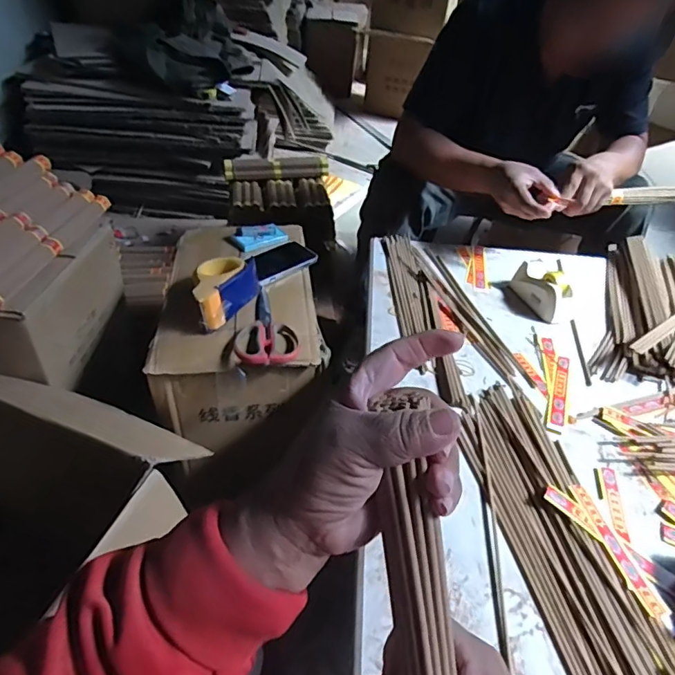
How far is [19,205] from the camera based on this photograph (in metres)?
0.83

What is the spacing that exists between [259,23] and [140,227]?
1.04 metres

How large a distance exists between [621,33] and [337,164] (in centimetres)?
145.4

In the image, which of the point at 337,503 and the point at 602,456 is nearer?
the point at 337,503

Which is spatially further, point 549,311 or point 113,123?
point 113,123

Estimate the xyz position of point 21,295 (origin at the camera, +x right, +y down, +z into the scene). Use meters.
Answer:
(-0.471, -0.062, 0.753)

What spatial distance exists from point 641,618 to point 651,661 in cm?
3.7

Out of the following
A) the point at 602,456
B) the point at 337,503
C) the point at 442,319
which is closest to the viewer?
the point at 337,503

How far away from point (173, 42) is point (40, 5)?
0.53 m

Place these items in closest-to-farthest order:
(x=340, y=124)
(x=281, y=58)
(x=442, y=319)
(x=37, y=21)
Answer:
(x=442, y=319)
(x=37, y=21)
(x=281, y=58)
(x=340, y=124)

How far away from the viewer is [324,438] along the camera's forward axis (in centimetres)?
24.2

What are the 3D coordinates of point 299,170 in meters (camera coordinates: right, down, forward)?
(-0.112, -0.498, 1.503)

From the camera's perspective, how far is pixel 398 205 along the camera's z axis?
1.15 metres

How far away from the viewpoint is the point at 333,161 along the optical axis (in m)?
2.35

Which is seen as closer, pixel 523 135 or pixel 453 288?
pixel 453 288

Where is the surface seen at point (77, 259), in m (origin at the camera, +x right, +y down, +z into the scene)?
(-0.447, -0.134, 0.867)

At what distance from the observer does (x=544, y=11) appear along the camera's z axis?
97.7cm

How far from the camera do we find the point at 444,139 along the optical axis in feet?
3.31

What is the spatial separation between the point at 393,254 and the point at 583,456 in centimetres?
48.1

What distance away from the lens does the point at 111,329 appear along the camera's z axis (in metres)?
1.11

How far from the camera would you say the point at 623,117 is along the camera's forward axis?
107.5 cm

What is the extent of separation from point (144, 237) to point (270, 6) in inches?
46.20

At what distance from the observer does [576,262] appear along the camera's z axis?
96.5 centimetres
